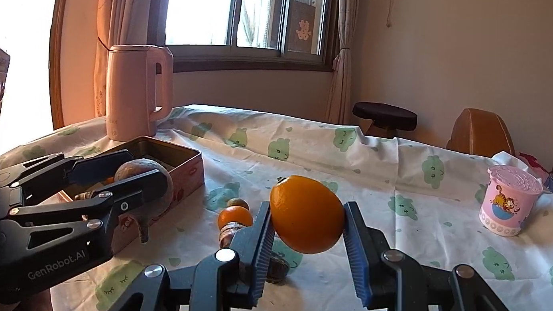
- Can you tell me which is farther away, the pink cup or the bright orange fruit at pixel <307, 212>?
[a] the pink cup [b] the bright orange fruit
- a
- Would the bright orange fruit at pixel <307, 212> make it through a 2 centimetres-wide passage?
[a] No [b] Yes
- a
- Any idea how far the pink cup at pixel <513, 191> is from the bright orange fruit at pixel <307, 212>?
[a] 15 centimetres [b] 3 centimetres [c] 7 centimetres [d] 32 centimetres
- d
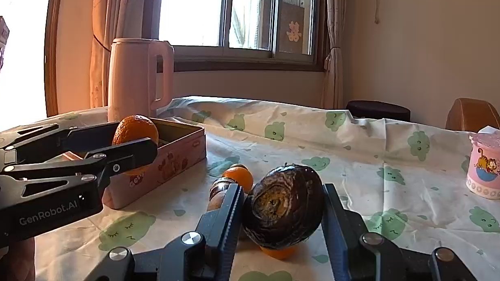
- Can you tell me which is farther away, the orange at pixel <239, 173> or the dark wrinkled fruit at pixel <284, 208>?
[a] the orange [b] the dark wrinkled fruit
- a
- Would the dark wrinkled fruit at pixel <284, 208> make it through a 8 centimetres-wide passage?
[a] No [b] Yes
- b
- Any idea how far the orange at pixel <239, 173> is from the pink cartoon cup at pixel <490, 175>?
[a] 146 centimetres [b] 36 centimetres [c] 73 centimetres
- b
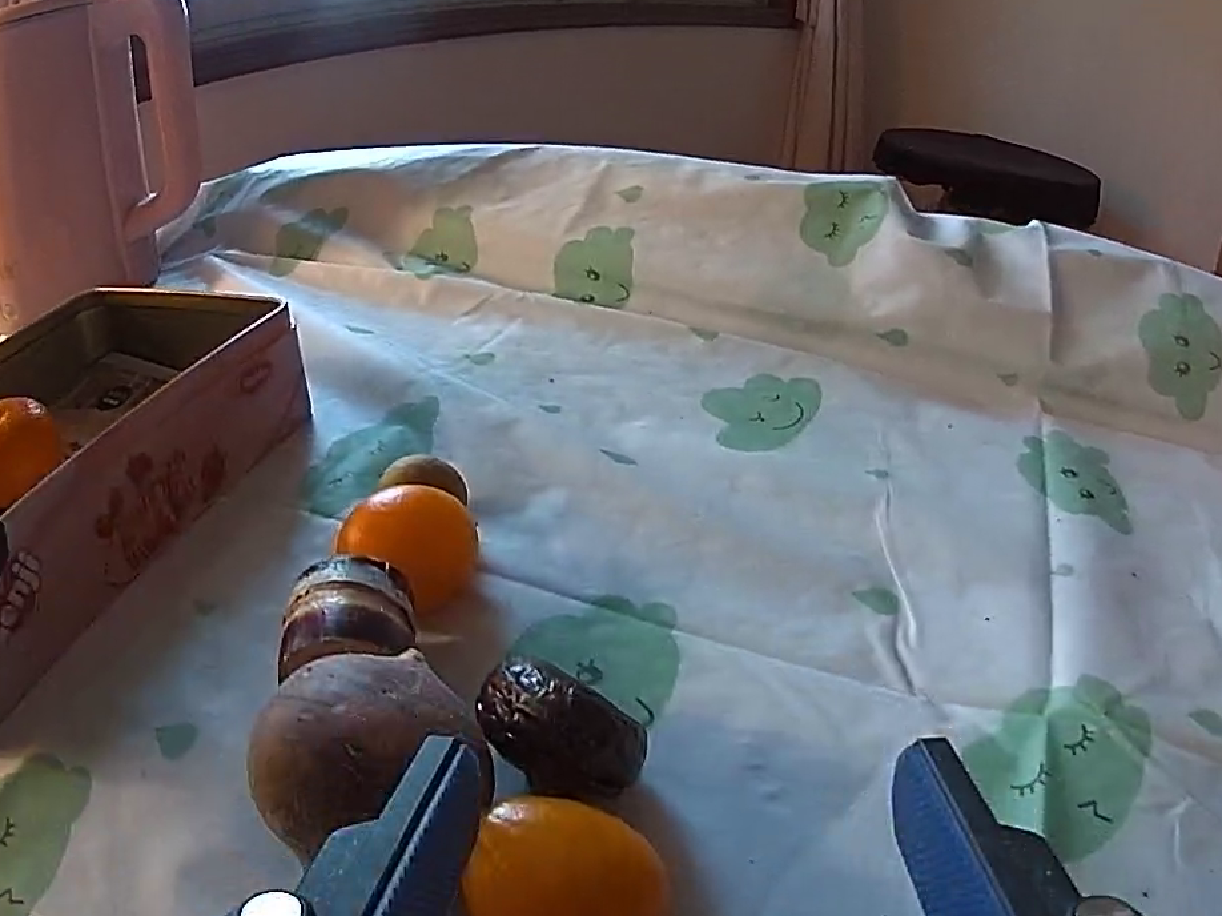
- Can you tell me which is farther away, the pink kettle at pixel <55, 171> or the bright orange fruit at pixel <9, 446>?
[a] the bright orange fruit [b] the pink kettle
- b
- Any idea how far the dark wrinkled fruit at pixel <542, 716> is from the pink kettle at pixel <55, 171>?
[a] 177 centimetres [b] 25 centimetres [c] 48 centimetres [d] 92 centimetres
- c
